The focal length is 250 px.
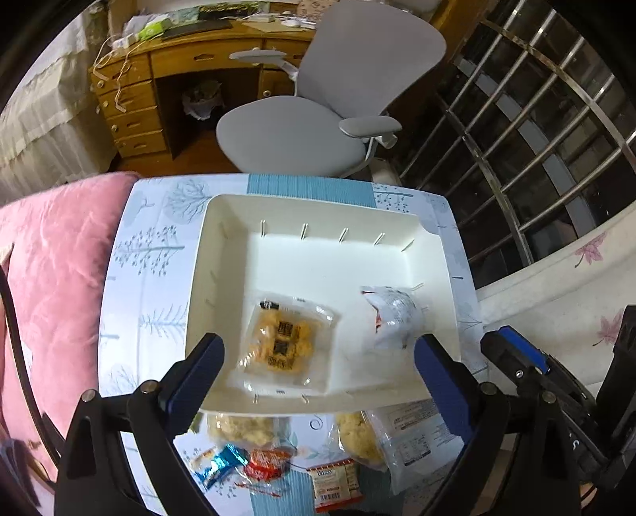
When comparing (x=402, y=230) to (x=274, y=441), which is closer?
(x=274, y=441)

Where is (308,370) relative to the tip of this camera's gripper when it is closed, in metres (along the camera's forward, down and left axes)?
(0.146, 0.087, 0.010)

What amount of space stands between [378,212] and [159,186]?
372 mm

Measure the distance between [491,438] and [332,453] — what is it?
0.979 feet

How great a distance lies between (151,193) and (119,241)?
103 millimetres

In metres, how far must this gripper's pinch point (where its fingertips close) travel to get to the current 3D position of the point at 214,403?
0.169

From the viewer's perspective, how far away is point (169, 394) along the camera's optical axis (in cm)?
6.5

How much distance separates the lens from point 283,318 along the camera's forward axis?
277 millimetres

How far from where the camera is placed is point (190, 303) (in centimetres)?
21.9

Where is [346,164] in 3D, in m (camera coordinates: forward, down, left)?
(0.743, -0.340, -0.094)

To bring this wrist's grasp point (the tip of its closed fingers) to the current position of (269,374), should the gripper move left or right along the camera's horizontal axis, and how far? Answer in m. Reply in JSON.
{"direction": "left", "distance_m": 0.054}

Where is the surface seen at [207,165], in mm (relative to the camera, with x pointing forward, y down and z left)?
(1168, -567, 598)

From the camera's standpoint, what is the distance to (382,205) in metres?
0.435

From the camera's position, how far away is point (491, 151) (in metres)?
0.488

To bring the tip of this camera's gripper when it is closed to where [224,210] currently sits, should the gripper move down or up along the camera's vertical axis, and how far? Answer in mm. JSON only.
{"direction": "up", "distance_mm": 111}

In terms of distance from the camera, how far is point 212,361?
96 mm

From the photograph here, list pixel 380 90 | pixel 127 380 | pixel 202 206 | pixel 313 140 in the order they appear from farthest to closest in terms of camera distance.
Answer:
pixel 313 140, pixel 380 90, pixel 202 206, pixel 127 380

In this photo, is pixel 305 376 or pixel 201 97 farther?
pixel 201 97

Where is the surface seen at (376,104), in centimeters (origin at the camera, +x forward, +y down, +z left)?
(61.9, -51.0, -18.5)

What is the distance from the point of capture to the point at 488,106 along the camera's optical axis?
1.465ft

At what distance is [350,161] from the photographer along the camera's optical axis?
2.468 ft

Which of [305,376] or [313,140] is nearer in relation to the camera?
[305,376]

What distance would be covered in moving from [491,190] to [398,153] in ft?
1.779

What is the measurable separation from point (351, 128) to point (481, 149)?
39.9 centimetres

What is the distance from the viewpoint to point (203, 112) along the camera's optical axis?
1.106m

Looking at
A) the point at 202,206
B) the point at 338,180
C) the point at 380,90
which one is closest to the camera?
the point at 202,206

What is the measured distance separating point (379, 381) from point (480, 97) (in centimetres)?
78.7
